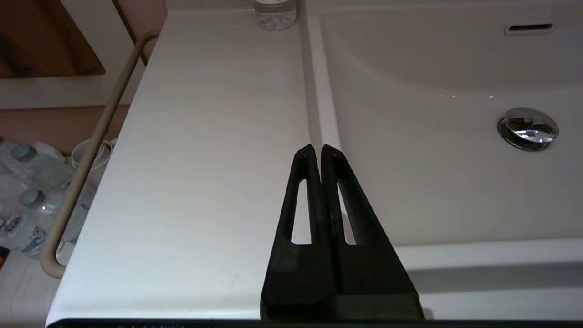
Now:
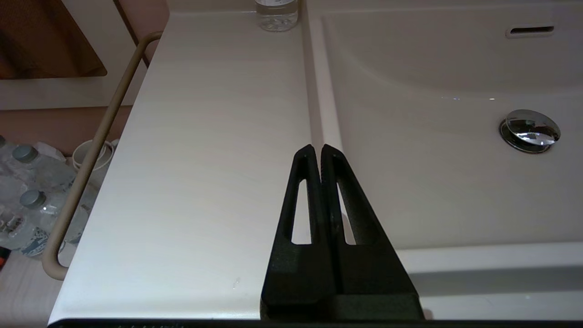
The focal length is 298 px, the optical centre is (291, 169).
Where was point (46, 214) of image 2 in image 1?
[44, 213]
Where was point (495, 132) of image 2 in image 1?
[493, 130]
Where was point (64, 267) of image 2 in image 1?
[62, 265]
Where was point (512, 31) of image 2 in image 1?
[510, 28]
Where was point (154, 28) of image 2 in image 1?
[152, 26]
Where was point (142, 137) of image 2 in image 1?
[140, 136]
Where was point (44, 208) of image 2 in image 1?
[43, 208]
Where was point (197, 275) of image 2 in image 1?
[195, 274]
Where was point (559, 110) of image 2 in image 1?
[557, 108]
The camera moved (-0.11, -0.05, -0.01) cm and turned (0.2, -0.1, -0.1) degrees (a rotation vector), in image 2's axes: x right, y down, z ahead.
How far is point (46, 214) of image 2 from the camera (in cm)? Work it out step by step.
Same point in image 1: (44, 213)
Lens distortion: small
Without the rotation = (44, 213) rotated by (-0.2, 0.1, 0.1) degrees = (45, 214)
Shift in x = 45 − 46 = -1 px, too small to triangulate
Estimated depth ≈ 77.8 cm
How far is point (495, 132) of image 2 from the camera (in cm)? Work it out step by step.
Same point in image 1: (493, 130)
Lens distortion: small
Without the rotation = (493, 130) rotated by (-0.2, 0.1, 0.1) degrees = (494, 131)
Shift in x = 494 − 495 = -1 px, too small to triangulate
Estimated depth ≈ 43.0 cm
